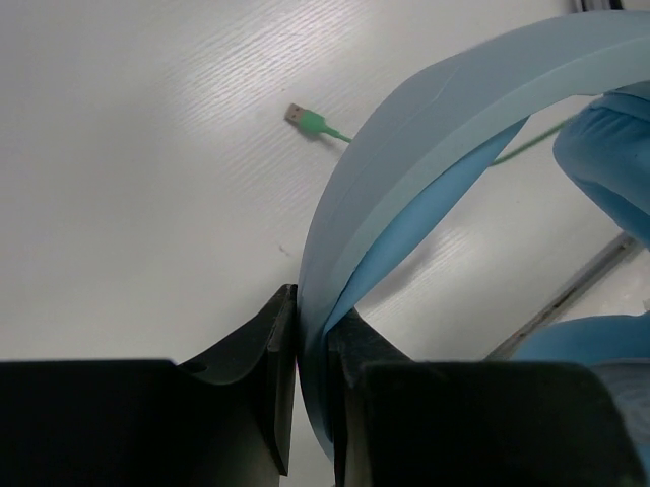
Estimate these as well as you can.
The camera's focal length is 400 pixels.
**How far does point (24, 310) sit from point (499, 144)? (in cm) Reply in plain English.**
The estimated distance from point (24, 310) to point (499, 144) is 31.6 centimetres.

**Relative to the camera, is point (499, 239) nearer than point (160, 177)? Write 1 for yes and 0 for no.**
0

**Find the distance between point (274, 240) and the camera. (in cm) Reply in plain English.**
The depth of point (274, 240) is 30.8 centimetres.

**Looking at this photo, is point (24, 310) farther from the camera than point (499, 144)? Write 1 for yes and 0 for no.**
1

